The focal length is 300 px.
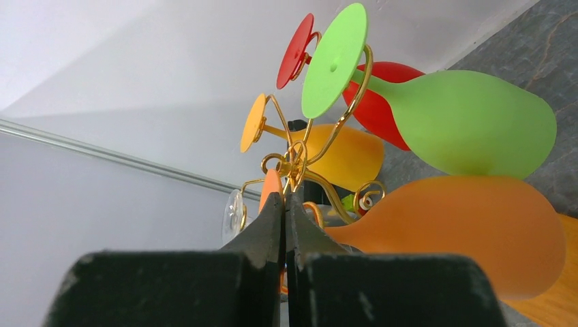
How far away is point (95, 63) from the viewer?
0.654 metres

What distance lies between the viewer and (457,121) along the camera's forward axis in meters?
0.199

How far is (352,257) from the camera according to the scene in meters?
0.034

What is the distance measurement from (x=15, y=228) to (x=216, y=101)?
2.164 feet

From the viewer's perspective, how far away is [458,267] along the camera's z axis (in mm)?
34

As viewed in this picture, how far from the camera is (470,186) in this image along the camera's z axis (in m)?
0.189

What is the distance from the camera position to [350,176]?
0.370m

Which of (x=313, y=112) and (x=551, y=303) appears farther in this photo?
(x=551, y=303)

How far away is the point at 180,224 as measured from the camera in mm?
1014

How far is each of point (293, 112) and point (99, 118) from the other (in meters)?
0.557

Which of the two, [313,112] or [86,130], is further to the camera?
[86,130]

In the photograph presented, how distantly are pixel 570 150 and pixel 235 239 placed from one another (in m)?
0.438

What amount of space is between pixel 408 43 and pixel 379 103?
1.076 ft

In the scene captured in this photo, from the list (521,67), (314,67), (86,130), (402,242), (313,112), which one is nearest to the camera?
(402,242)

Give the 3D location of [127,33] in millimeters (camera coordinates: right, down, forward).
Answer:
(-319, -261, 580)

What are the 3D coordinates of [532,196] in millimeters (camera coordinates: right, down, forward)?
(159, 21, 190)

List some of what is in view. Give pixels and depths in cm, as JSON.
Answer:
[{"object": "orange bowl", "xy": [463, 231], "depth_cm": 17.3}]

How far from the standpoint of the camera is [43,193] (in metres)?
0.857
